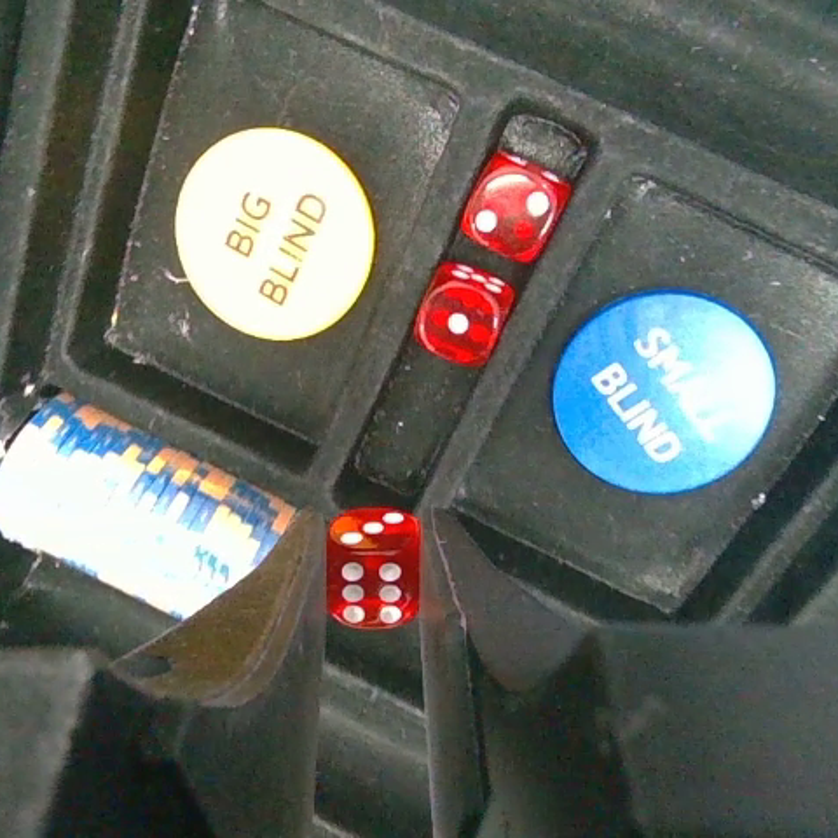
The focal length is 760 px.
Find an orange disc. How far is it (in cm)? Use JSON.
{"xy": [271, 233], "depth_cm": 17.7}
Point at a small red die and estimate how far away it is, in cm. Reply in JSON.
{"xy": [374, 589], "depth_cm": 14.2}
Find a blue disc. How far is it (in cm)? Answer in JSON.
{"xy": [664, 390], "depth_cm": 17.1}
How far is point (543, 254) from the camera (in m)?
0.159
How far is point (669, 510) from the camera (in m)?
0.186
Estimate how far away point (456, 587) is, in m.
0.101
